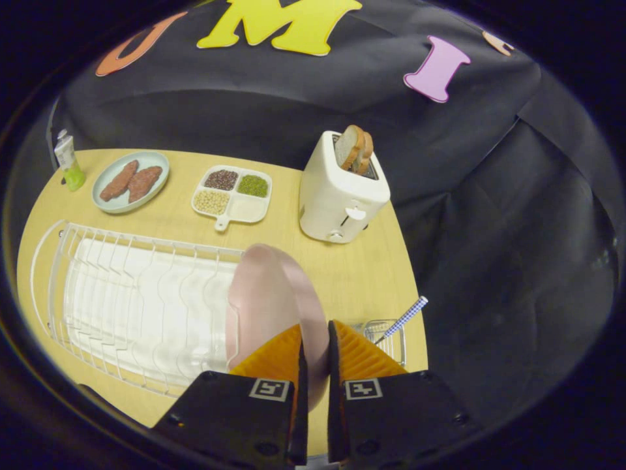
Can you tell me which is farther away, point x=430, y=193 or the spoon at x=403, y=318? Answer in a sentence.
Comparing the spoon at x=403, y=318 and point x=430, y=193, the more distant object is point x=430, y=193.
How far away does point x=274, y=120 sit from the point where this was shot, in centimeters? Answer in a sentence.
Point x=274, y=120 sits 49.5 cm from the camera.
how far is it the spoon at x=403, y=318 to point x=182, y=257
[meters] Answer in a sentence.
The vector from the spoon at x=403, y=318 to point x=182, y=257 has a length of 0.377 m.
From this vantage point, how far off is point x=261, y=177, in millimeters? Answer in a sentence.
The range from the camera to point x=261, y=177 is 519 mm.
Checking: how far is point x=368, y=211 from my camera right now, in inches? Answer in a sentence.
The z-distance from the camera to point x=368, y=211 is 14.6 in.
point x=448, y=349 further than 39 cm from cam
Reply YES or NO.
YES
